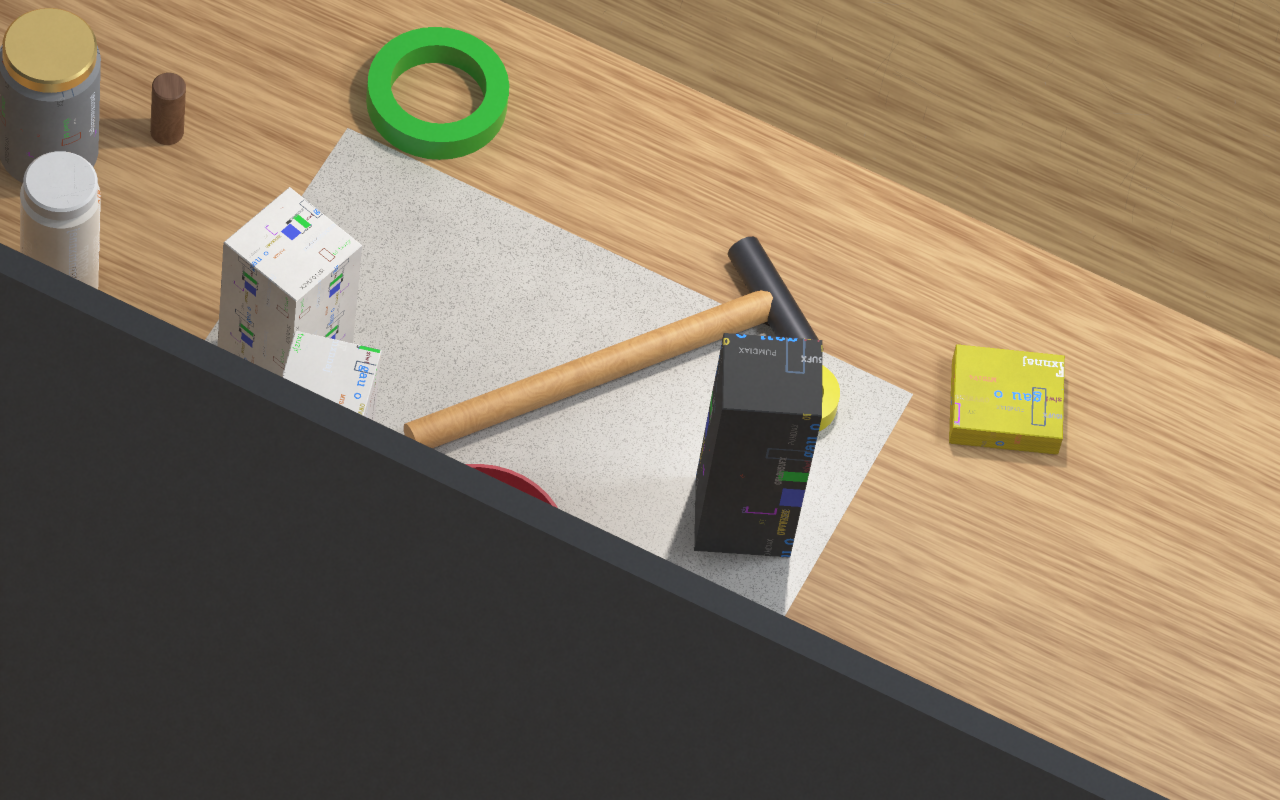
Tell me the width of the roll of tape at [429, 133] in the real world. Don't use digits. -> Eleven centimetres
